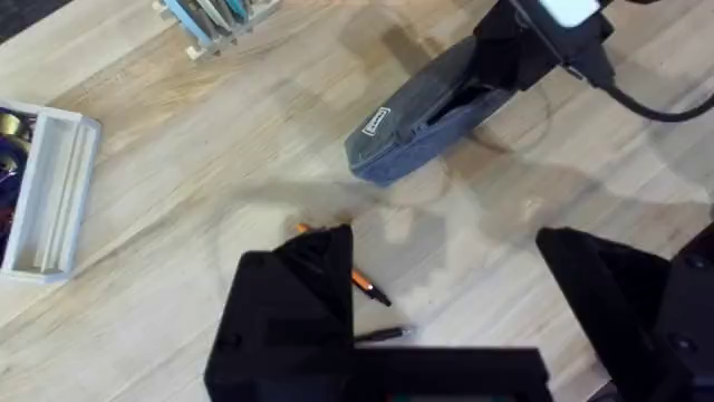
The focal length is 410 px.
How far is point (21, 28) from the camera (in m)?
1.33
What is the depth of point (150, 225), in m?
0.47
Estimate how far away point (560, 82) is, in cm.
53.3
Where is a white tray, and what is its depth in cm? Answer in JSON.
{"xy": [38, 261], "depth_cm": 44.4}
